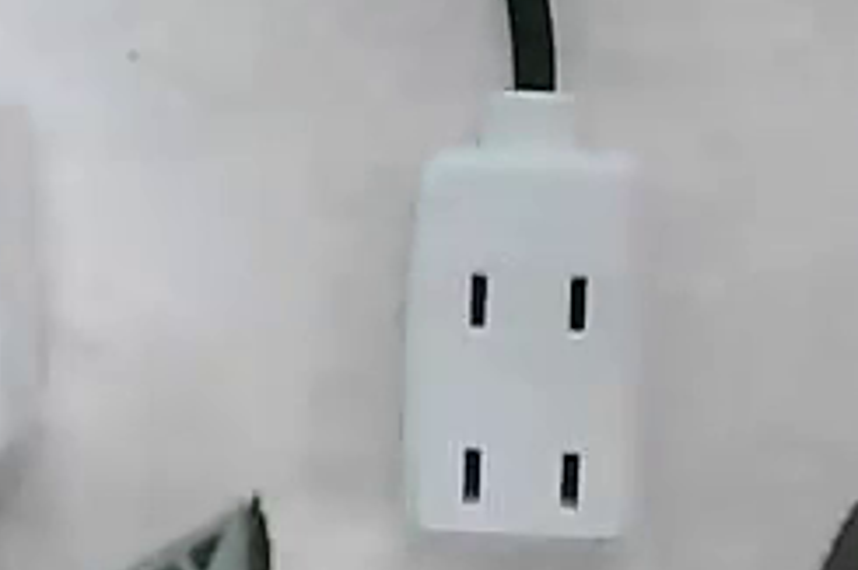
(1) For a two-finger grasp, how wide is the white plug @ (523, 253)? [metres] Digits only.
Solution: 0.027
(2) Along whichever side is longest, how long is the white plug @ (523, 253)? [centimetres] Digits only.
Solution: 5.4
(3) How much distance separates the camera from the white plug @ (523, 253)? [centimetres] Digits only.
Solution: 18.7
